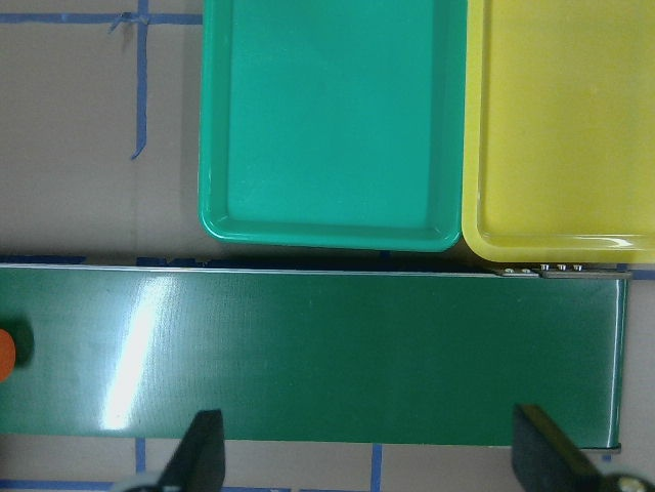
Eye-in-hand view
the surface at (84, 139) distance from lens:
47.1 cm
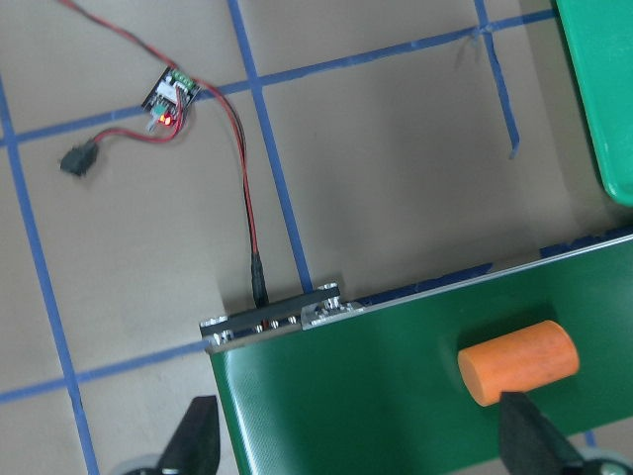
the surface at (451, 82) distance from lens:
46.9 cm
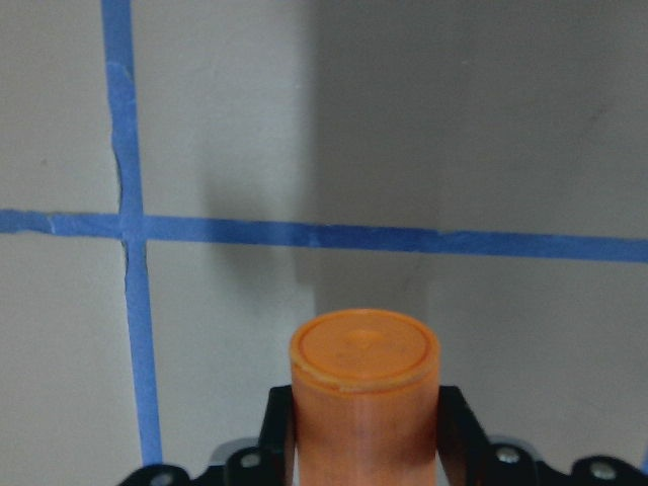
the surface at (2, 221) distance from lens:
18.3 cm
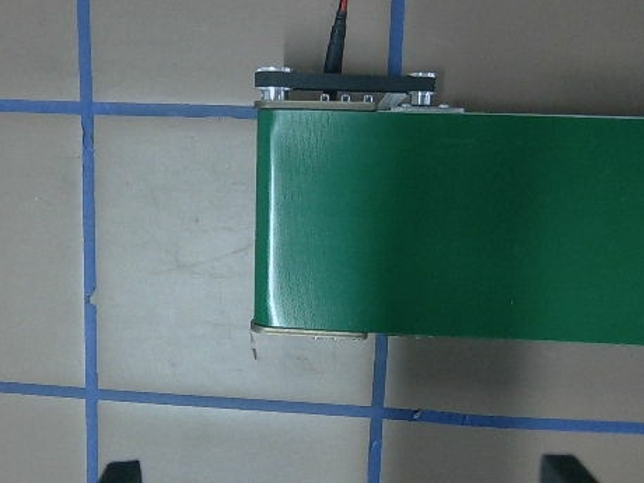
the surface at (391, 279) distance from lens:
44.0 cm
